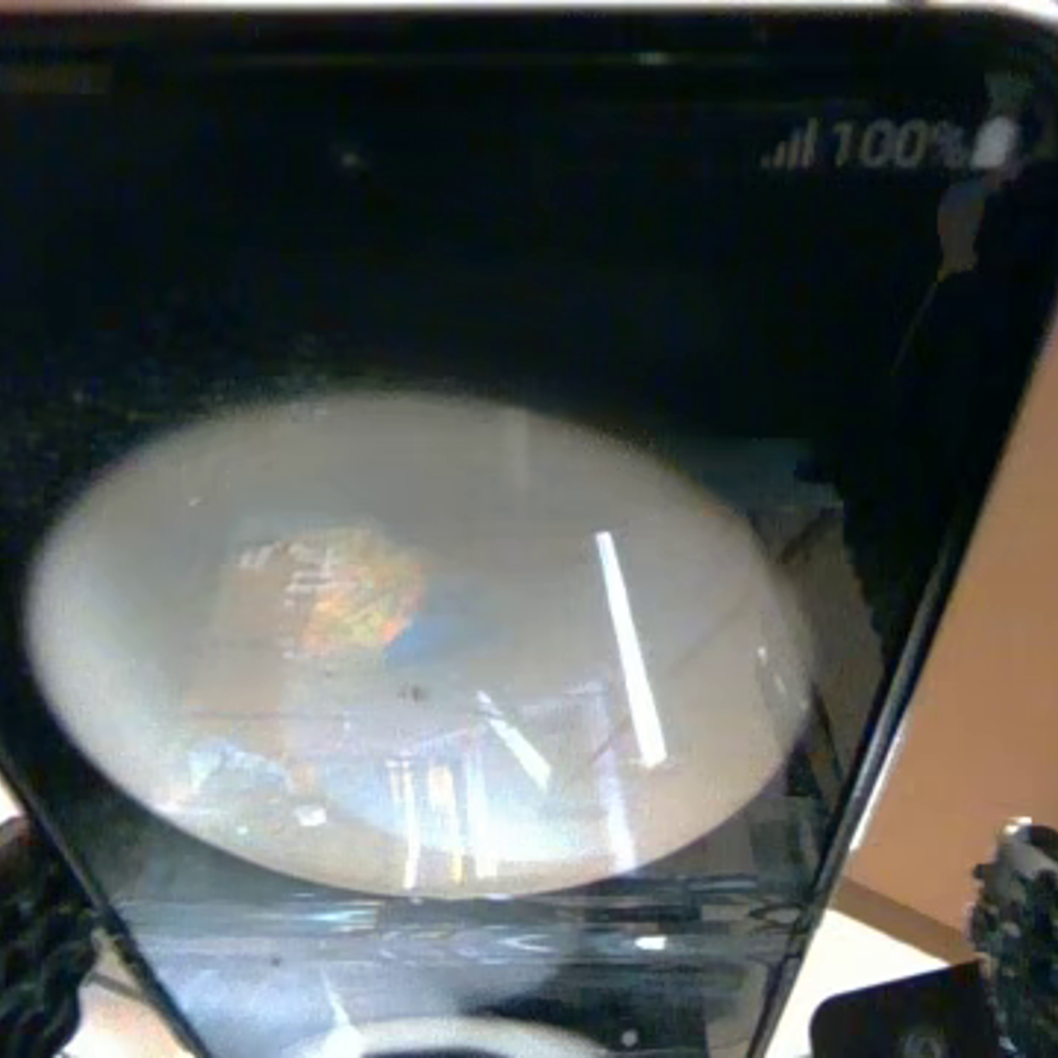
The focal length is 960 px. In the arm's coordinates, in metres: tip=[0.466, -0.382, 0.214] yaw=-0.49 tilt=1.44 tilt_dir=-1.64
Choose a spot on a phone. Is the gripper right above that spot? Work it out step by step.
Phone: pixel (380, 377)
Where the gripper would land: (553, 868)
Error right in the image ≈ 0.038 m (measured in the arm's xy plane; from this camera angle, the point appears left of the landing spot)
Error up in the image ≈ 0.035 m
Image right, in the arm's axes = (cos(yaw), sin(yaw)) = (cos(-0.49), sin(-0.49)) = (0.882, -0.471)
Image up, in the arm's axes = (-sin(yaw), cos(yaw)) = (0.471, 0.882)
Move = error right · image right + error up · image up = 0.038 · (0.882, -0.471) + 0.035 · (0.471, 0.882) = (0.050, 0.013) m
Goal = tip + move = (0.466, -0.382) + (0.050, 0.013) = (0.516, -0.369) m
Length of the move = √(0.050² + 0.013²) = 0.052 m
Lined up (within 0.02 m)? 0.052 ≥ 0.02, so no
